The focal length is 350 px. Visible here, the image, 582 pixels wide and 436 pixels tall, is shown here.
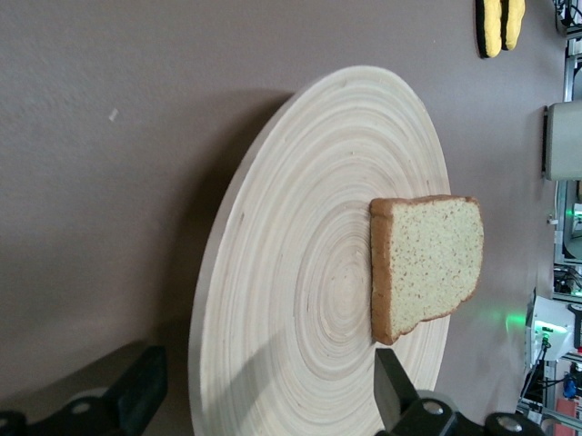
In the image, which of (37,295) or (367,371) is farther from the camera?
(367,371)

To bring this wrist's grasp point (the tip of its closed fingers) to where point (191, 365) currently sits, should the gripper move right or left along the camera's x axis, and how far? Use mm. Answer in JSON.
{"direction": "left", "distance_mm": 28}

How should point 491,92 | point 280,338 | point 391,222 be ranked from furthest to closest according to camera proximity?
1. point 491,92
2. point 391,222
3. point 280,338

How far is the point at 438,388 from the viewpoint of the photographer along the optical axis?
46.2 cm

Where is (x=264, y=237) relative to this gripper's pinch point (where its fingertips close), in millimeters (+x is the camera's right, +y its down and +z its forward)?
(-4, -55, 7)

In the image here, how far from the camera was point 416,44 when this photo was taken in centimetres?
36.1

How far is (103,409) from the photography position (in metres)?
0.10

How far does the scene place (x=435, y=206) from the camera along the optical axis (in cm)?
29.5

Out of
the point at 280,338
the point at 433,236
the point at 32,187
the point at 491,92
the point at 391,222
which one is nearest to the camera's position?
the point at 32,187

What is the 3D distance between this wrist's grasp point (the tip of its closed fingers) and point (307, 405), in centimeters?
8.0

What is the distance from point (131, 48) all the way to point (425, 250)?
248 mm

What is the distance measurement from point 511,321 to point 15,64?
1009 millimetres

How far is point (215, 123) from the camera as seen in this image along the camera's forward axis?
0.592ft

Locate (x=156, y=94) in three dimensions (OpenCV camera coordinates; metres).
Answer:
(-0.061, -0.056, 0.155)

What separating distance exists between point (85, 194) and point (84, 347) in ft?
0.20

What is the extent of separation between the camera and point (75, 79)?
0.13m

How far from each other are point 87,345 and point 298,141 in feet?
0.42

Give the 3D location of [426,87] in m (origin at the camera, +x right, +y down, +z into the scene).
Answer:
(0.145, -0.147, 0.383)

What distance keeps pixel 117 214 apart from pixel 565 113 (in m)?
1.36

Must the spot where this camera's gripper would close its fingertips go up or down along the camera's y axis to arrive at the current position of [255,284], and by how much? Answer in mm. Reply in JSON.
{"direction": "up", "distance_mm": 32}

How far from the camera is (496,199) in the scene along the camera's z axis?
2.183 ft

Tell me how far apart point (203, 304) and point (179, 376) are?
0.07 m

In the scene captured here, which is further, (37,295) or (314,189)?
(314,189)

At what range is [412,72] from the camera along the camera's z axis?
0.35 meters

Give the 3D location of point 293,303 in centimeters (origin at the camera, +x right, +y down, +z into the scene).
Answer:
(0.0, 4.9, 20.9)

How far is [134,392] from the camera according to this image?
4.74 inches

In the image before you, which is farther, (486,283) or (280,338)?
(486,283)
